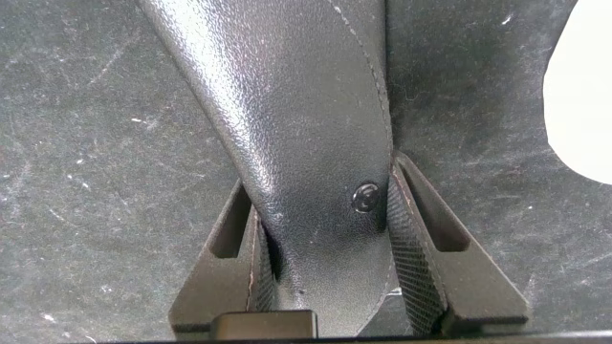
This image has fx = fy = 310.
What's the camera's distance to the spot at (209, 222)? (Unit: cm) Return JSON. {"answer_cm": 13.2}
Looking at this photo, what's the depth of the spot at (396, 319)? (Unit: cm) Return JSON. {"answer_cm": 16.4}
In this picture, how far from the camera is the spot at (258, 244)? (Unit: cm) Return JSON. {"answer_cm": 11.0}
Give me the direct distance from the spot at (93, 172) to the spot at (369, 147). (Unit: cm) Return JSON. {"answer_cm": 10.9}
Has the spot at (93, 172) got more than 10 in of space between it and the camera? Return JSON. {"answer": false}
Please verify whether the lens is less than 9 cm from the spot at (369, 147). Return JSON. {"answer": false}
